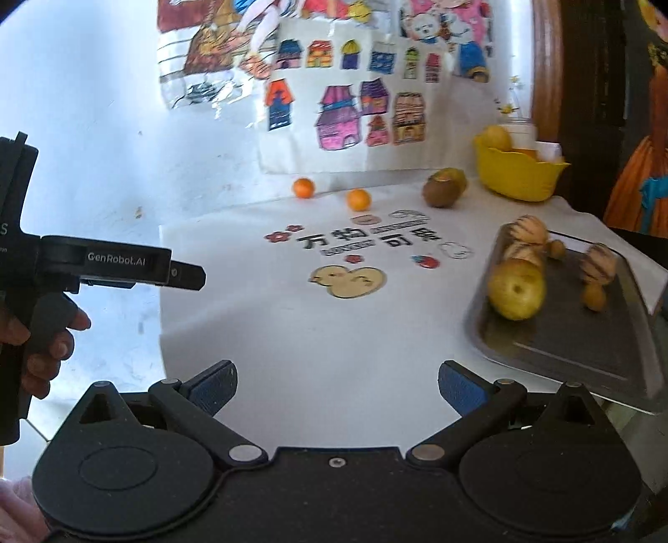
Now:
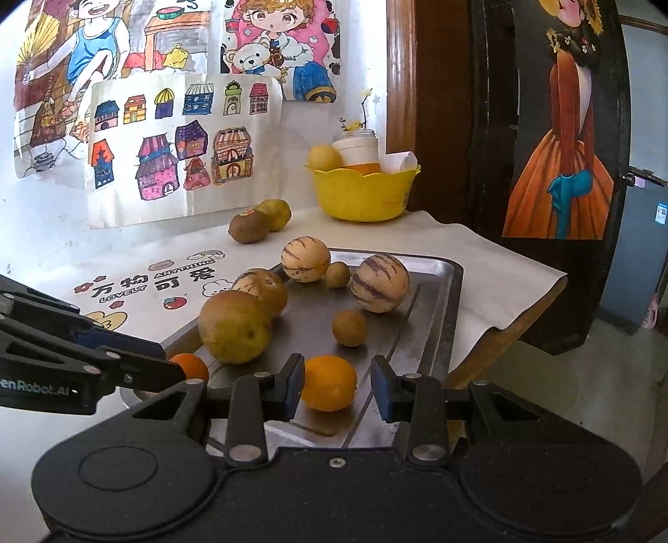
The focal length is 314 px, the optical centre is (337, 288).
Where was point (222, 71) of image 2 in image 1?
[400, 35]
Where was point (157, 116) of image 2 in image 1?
[343, 66]
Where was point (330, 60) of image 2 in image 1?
[485, 42]
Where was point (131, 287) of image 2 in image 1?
[354, 241]
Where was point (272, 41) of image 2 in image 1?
[442, 15]
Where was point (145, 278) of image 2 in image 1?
[361, 232]
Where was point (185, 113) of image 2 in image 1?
[370, 69]
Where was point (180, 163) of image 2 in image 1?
[363, 118]
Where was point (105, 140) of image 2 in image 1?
[284, 80]
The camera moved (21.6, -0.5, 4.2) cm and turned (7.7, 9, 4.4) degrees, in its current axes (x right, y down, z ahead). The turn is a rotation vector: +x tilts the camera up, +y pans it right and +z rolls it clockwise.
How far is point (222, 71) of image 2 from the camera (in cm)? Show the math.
Same point in image 1: (400, 35)
Lens distortion: too large to triangulate
Depth by eye ~ 42.9 cm
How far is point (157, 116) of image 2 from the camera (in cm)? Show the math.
Same point in image 1: (343, 66)
Lens distortion: too large to triangulate
Depth by eye ~ 39.5 cm
